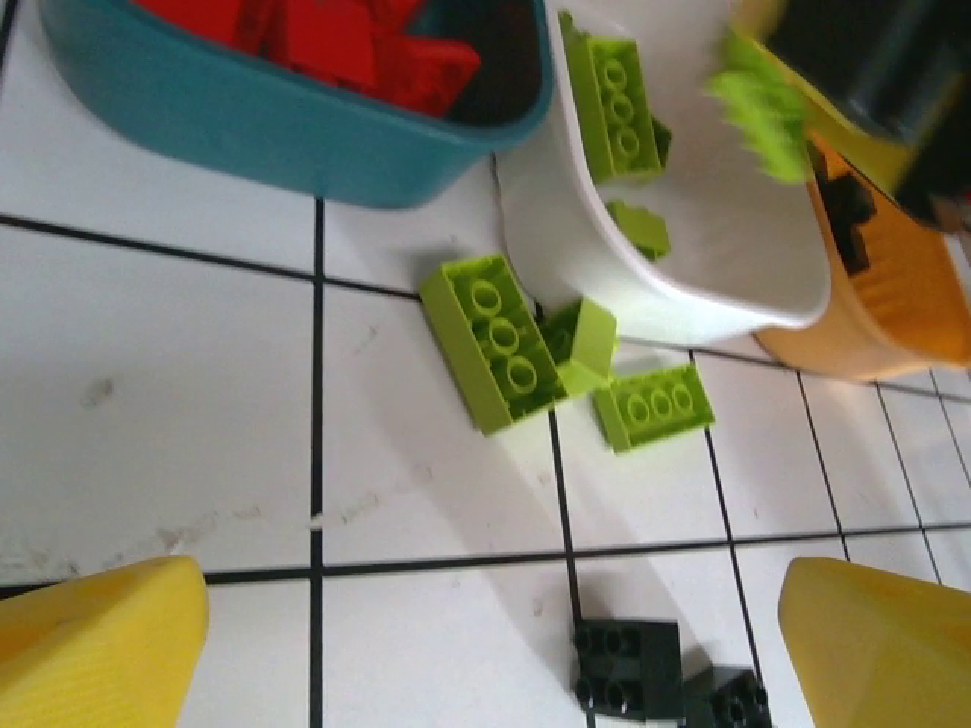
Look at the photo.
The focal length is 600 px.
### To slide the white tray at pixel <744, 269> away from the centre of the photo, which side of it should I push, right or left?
Left

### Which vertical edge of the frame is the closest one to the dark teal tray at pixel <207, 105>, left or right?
Left

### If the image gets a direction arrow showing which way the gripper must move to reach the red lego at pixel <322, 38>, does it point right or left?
Left

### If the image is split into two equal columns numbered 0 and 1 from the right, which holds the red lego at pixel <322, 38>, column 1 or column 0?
Column 1

